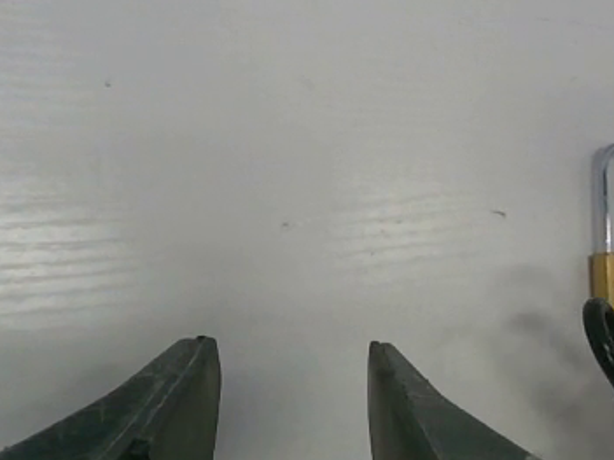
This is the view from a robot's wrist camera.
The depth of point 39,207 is 20 cm.
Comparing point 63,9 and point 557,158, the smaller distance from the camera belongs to point 63,9.
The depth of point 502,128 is 27 cm.
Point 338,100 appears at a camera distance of 24 cm.
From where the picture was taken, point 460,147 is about 26 cm away.
